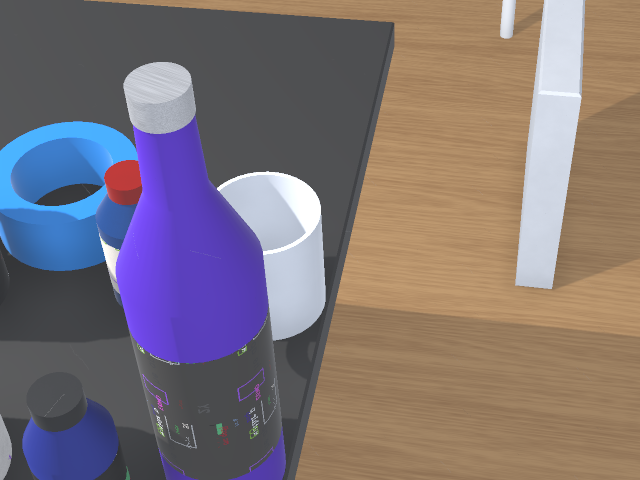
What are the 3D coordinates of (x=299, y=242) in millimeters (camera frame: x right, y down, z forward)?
(-13, 2, 732)

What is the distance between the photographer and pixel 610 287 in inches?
77.66

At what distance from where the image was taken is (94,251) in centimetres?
83.6

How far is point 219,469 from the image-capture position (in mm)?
655

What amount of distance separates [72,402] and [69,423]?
0.012 meters

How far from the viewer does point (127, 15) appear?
1.071m

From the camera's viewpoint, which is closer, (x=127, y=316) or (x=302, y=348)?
(x=127, y=316)

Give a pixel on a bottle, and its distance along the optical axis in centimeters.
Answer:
(70, 433), 61.0 centimeters

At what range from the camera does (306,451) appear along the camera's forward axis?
1.763m

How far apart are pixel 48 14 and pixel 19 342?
40.4 cm

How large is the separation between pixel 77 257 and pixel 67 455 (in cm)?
24.8

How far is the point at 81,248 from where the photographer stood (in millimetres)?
829

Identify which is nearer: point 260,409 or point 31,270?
point 260,409

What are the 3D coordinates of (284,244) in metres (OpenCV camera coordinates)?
(-0.026, 0.003, 0.826)

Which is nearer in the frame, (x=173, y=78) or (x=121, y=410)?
(x=173, y=78)

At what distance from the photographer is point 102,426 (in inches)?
24.64

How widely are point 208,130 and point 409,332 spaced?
103.2 cm

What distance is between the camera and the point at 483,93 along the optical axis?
2.361 m
